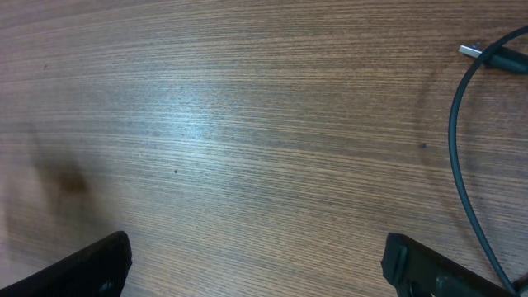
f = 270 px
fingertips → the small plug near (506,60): 189 millimeters
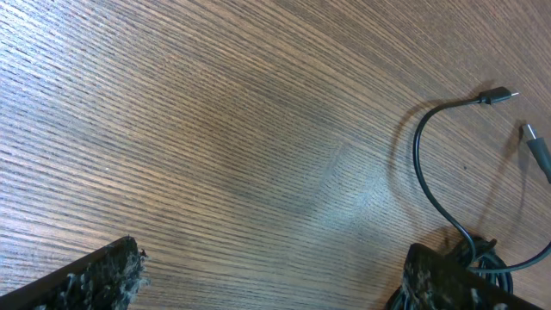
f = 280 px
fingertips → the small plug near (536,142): 246 millimeters
